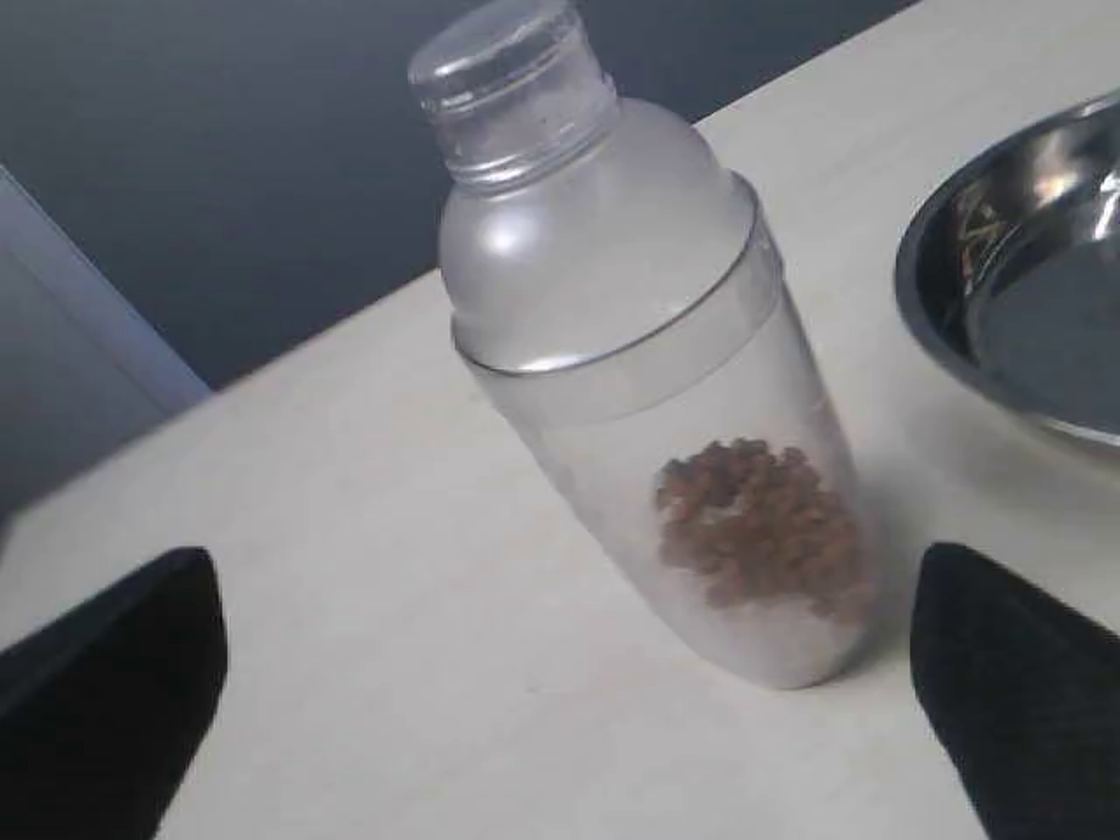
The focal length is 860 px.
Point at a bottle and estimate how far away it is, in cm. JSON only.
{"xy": [627, 328], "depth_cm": 19.5}
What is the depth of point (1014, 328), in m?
0.358
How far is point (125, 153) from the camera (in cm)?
87.2
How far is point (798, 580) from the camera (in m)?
0.251
